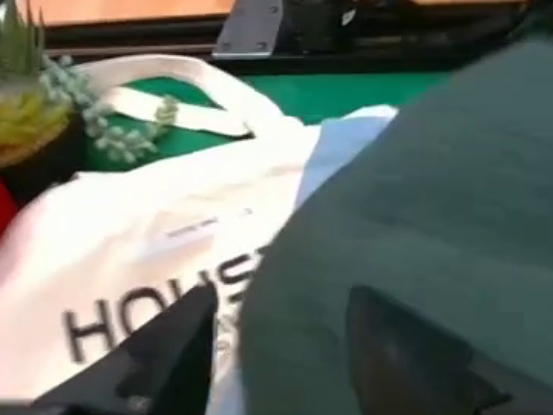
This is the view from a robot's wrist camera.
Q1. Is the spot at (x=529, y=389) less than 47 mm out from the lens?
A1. no

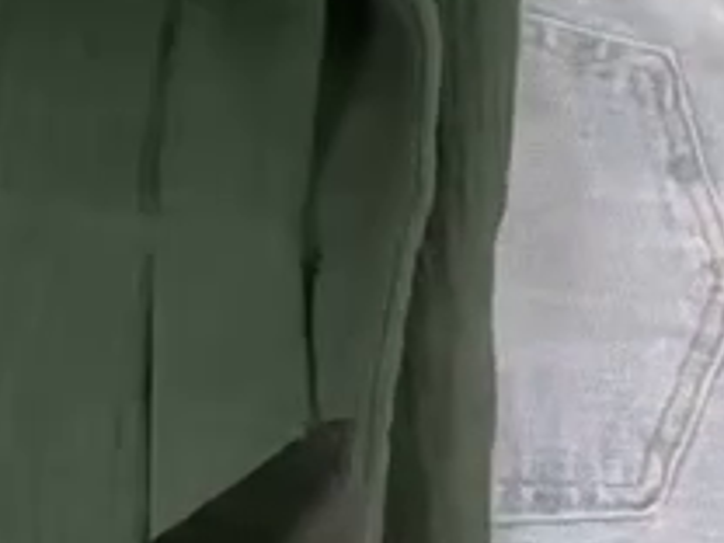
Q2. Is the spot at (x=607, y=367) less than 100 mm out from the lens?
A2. no

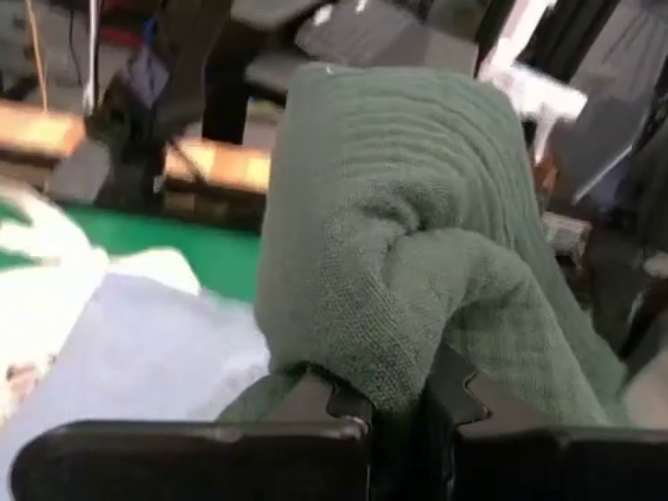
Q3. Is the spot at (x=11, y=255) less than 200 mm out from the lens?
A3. no

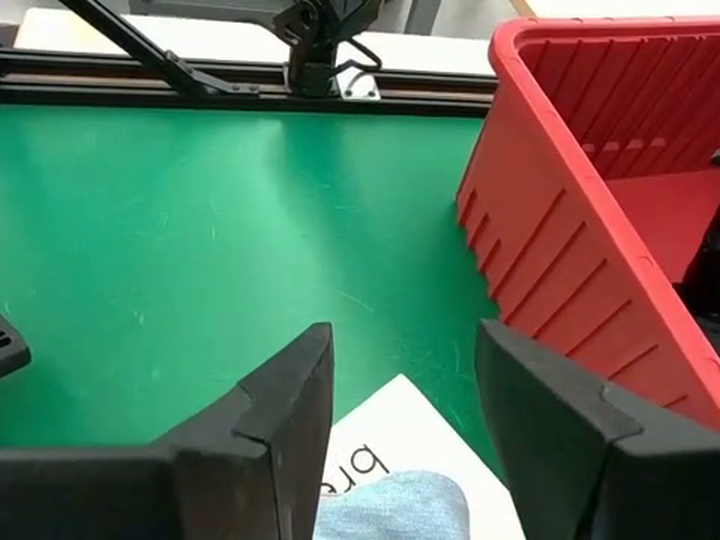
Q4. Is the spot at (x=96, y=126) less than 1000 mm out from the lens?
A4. yes

